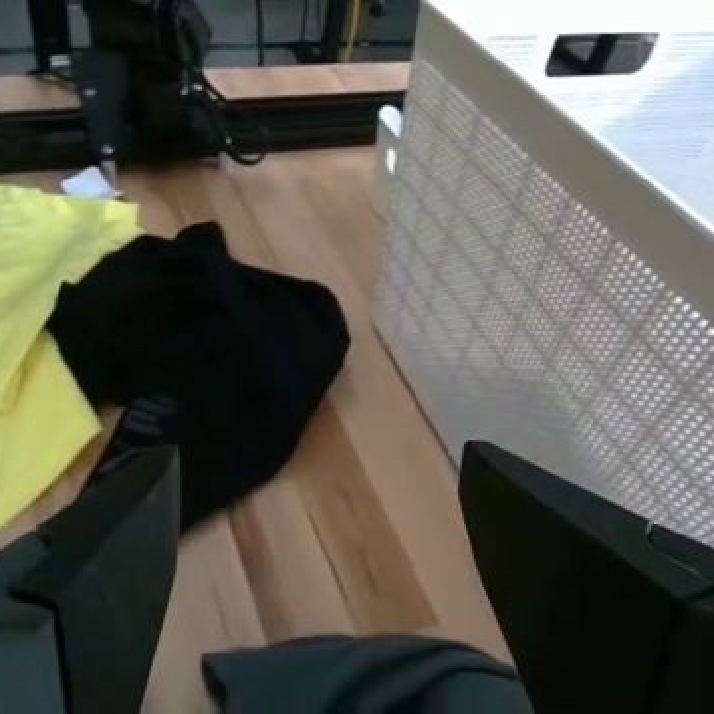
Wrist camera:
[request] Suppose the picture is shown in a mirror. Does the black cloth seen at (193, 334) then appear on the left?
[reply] no
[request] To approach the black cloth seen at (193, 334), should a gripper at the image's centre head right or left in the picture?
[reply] left
